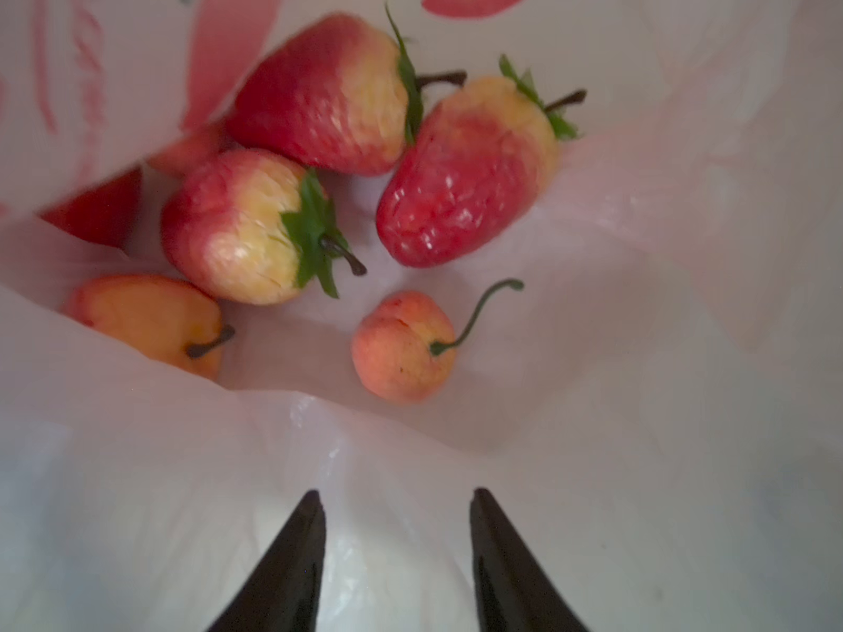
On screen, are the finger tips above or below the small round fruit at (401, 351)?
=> below
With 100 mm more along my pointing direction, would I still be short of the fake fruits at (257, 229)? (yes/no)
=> no
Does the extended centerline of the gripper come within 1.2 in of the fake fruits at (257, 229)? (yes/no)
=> no
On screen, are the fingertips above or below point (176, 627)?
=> above
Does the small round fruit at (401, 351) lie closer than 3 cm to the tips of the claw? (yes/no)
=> no
